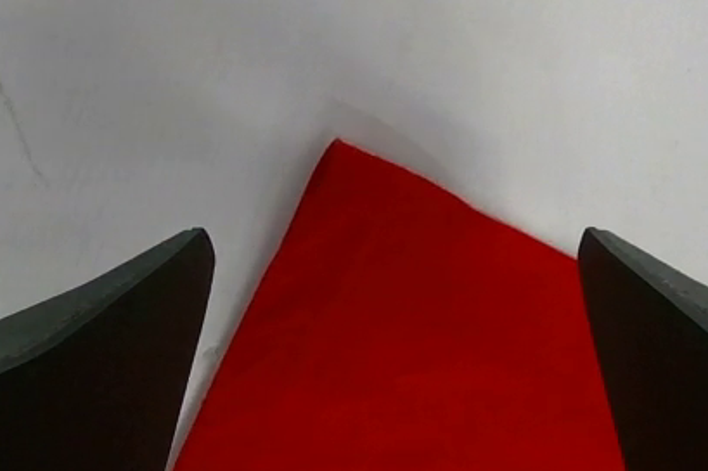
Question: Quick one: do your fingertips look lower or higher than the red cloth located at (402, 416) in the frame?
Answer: Higher.

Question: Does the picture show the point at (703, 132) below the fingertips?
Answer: No.

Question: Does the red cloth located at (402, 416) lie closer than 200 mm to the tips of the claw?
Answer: Yes.

